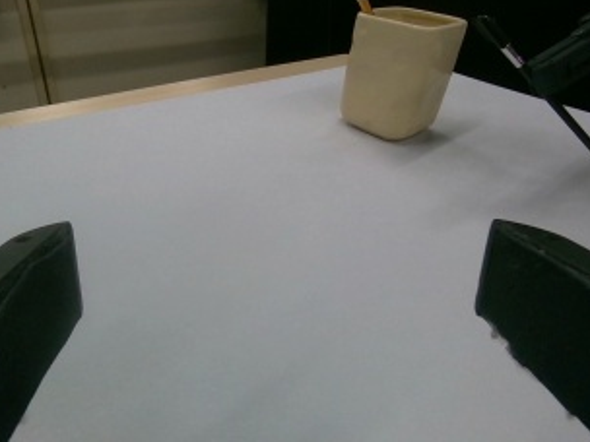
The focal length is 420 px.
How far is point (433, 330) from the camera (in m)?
0.23
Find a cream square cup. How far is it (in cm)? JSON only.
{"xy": [408, 39], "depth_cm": 36.6}
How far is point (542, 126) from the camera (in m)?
0.47
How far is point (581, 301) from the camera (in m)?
0.07
